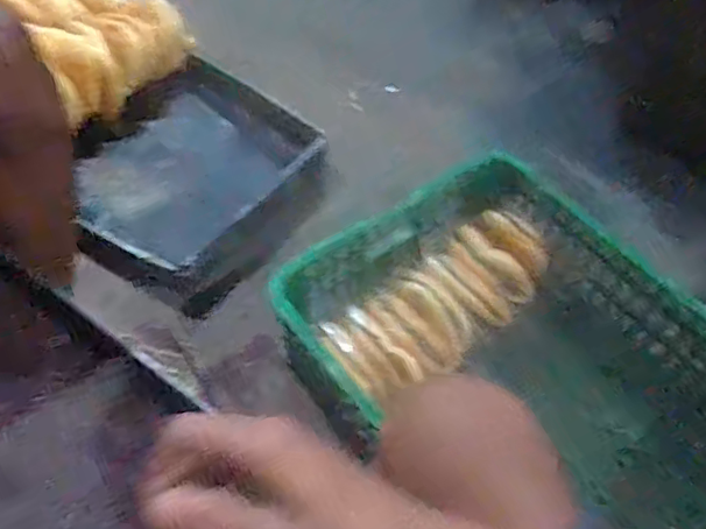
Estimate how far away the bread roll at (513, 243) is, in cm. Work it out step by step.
Opposite edges: (484, 212), (547, 267)
Actual span ≈ 11.8 cm
Span in pixels = sqrt((547 - 484)^2 + (267 - 212)^2) = 84 px
Focal length ≈ 670 px
Depth = focal length * actual span / span in pixels = 670 * 11.8 / 84 = 94.1 cm
